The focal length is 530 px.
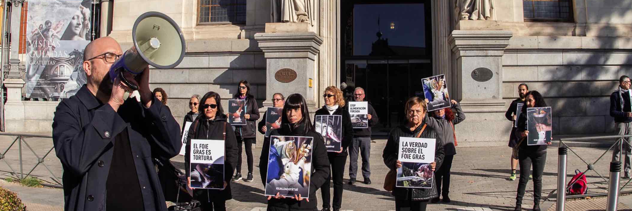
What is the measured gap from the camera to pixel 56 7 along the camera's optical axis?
1914cm

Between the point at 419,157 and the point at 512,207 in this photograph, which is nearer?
the point at 419,157

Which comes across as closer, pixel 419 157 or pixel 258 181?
pixel 419 157

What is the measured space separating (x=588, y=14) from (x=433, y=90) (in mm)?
10202

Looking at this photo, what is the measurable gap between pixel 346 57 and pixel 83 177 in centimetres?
1712

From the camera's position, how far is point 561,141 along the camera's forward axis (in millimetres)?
7974

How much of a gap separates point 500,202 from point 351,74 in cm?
1155

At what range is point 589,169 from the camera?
890 cm

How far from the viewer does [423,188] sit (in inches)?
222

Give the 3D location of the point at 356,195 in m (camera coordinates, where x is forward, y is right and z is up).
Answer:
(9.23, 0.72, -1.58)

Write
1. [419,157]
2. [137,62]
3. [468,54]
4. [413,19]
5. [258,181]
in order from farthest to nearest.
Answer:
[413,19]
[468,54]
[258,181]
[419,157]
[137,62]

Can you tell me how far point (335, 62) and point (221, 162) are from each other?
12.6 m

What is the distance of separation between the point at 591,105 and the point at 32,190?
15779mm

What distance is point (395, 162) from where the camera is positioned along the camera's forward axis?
5.76 m

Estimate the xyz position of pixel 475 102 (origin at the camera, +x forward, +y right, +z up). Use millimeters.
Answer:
(15107, 4562, 82)

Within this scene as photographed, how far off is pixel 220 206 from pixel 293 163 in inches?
50.5

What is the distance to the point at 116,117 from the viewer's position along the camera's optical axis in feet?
8.96

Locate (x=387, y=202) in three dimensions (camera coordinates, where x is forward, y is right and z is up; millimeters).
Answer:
(8688, 1177, -1598)

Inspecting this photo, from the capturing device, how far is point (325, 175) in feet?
17.1

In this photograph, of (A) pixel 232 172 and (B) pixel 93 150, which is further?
(A) pixel 232 172

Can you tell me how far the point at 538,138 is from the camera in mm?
7695

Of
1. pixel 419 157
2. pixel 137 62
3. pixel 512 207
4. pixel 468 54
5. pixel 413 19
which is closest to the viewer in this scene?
pixel 137 62

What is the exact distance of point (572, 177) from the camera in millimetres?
8692
